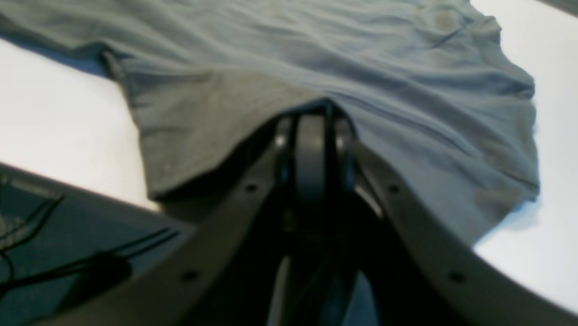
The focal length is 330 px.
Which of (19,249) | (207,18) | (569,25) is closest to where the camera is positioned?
(207,18)

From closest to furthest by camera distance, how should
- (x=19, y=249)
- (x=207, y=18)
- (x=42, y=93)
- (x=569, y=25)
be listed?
(x=42, y=93)
(x=207, y=18)
(x=569, y=25)
(x=19, y=249)

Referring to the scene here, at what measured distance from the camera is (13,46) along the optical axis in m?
0.168

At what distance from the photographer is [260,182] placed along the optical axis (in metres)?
0.087

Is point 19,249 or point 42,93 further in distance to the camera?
point 19,249

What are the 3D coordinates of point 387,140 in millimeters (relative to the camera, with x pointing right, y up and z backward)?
(57, 13, -185)

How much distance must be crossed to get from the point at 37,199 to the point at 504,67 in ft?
3.271

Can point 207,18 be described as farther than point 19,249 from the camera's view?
No

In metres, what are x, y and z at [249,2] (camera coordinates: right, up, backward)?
(-0.030, 0.123, -0.259)

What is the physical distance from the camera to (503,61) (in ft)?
0.907

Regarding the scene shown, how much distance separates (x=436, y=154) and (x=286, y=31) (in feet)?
0.436

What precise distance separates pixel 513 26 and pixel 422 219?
0.515 m

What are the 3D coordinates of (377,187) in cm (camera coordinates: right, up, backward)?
(2.2, -0.6, -8.2)

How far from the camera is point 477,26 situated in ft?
1.088

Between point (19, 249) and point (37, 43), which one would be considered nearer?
point (37, 43)

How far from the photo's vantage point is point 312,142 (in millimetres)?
96

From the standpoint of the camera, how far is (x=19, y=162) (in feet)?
0.427

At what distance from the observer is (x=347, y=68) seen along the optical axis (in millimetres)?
220

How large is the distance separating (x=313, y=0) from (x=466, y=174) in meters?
0.203

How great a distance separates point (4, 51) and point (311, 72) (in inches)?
6.07

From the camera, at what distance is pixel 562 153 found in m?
0.249

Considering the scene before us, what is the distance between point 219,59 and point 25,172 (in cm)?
10.0

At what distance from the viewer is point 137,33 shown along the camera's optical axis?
7.00 inches
